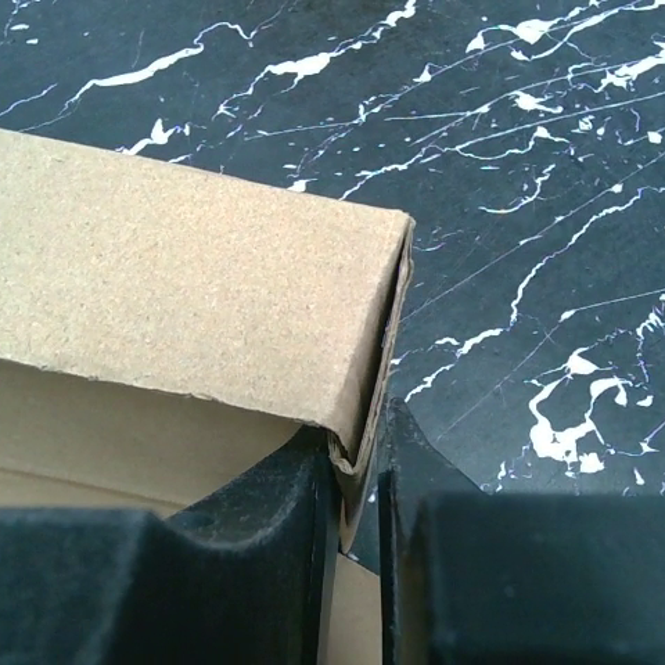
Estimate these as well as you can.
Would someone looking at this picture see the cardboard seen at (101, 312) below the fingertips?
no
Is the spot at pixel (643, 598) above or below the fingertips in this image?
below
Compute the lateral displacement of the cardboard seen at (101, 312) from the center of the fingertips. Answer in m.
left: 0.040
